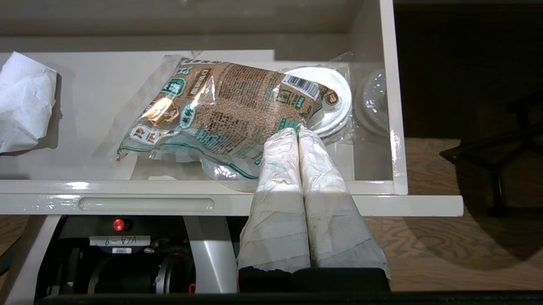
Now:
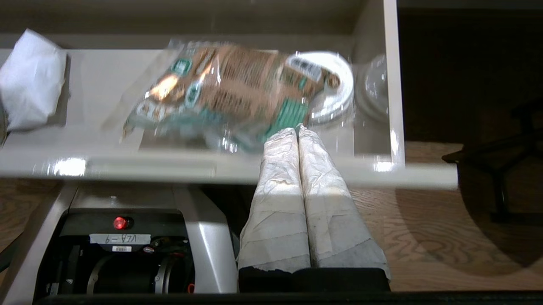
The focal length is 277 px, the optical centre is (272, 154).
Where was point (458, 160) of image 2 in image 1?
[456, 156]
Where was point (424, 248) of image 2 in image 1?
[423, 243]
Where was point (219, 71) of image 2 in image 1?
[214, 91]
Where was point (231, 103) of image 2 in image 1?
[227, 124]
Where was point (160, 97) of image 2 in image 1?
[154, 119]
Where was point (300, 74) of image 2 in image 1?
[298, 92]
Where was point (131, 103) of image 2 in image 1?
[124, 126]
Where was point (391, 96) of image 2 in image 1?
[391, 112]
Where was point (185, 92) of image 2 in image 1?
[179, 114]
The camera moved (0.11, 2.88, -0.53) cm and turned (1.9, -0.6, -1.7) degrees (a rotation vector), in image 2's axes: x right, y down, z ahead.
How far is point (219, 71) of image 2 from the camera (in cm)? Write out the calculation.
Same point in image 1: (214, 91)
Lens distortion: small
With the camera's turn undone = (214, 91) rotated by (-1.9, 0.6, 1.7) degrees = (219, 99)
Disparity in y = 99 - 71 = 28 px
Pixels from centre = 99 - 154 = -55 px
Depth = (focal length · move down - pixels from centre · move ahead) / disparity = (277 · 2.88 - (-55) · (-0.53)) / 28 = (797.76 - 29.15) / 28 = 768.61 / 28 = 27.5 cm
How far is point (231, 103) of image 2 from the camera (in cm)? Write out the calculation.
Same point in image 1: (227, 124)
Lens distortion: small
With the camera's turn undone = (227, 124) rotated by (-1.9, 0.6, 1.7) degrees = (231, 132)
Disparity in y = 132 - 103 = 29 px
Pixels from centre = 132 - 154 = -22 px
Depth = (focal length · move down - pixels from centre · move ahead) / disparity = (277 · 2.88 - (-22) · (-0.53)) / 29 = (797.76 - 11.66) / 29 = 786.1 / 29 = 27.1 cm
